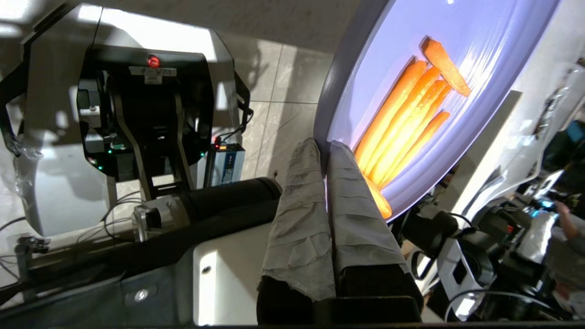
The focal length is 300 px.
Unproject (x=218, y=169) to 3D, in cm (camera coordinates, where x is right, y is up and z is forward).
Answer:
(-23.6, 0.0, 92.6)

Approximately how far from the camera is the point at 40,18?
0.65 m

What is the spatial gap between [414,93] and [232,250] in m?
0.25

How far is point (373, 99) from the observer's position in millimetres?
162

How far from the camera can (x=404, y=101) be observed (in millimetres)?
169

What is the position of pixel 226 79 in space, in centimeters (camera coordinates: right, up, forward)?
(-20.1, 26.7, 88.7)

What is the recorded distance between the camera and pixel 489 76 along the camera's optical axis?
0.21 m

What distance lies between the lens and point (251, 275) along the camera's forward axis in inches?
12.55

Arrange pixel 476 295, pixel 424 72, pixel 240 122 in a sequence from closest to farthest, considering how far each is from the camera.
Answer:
pixel 424 72
pixel 476 295
pixel 240 122

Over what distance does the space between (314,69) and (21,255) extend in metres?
1.27

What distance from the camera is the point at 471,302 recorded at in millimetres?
419

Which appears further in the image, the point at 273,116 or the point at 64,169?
the point at 273,116

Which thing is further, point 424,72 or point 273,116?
point 273,116

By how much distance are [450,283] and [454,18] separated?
0.40 m

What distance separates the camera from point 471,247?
1.380 feet

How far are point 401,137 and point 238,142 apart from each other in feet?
2.88

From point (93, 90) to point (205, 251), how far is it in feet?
2.10

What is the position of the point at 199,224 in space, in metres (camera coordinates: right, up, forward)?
(-0.113, -0.066, 0.356)

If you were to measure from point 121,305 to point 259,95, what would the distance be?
1.03 m

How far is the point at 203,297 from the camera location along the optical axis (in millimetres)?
343

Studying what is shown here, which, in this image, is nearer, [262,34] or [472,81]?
[472,81]

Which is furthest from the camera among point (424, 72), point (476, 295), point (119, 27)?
point (119, 27)

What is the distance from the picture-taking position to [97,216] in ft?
2.74
